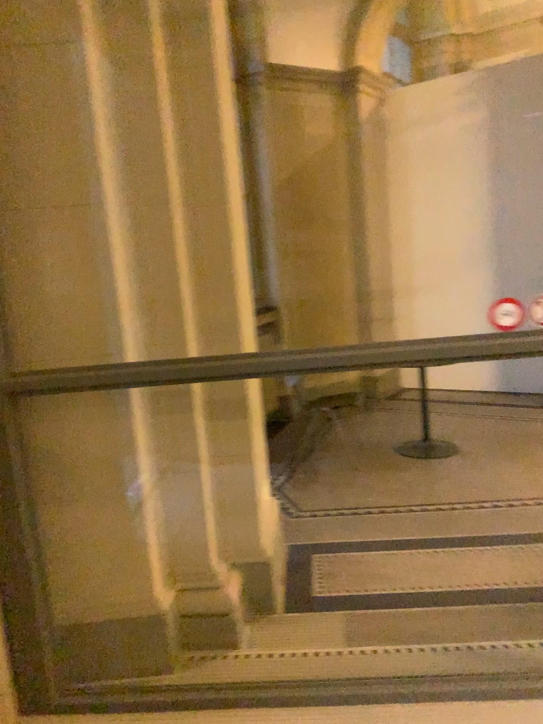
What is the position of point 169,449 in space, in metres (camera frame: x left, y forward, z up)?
(0.39, 2.32, -0.37)

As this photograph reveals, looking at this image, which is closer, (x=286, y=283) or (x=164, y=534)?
(x=286, y=283)

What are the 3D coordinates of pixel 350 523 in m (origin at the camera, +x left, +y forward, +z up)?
(-0.44, 3.26, -0.92)

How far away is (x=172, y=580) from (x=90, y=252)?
4.25ft

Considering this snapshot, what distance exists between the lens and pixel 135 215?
7.19 feet

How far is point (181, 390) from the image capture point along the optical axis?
7.55 ft

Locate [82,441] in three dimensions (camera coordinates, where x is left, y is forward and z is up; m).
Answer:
(0.66, 2.12, -0.31)

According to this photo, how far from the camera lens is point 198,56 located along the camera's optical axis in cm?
229

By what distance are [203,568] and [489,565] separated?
4.20 feet

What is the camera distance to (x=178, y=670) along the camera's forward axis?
6.99 feet

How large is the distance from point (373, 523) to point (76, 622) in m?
1.63

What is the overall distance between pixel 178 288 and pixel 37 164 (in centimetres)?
63

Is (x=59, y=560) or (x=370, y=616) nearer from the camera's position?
(x=59, y=560)

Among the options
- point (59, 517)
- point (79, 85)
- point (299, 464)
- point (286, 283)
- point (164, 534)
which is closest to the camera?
point (286, 283)

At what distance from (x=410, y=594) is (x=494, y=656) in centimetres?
49

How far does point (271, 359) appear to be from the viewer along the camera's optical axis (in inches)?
72.4

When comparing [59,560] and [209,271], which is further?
[209,271]

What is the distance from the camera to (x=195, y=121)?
2324mm

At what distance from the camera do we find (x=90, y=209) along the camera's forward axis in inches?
79.1

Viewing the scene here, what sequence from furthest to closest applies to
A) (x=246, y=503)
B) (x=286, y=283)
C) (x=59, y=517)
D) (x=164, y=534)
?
1. (x=246, y=503)
2. (x=164, y=534)
3. (x=59, y=517)
4. (x=286, y=283)

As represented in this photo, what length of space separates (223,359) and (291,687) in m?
1.12

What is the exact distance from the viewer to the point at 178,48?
229 centimetres

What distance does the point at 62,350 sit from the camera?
2.06 metres
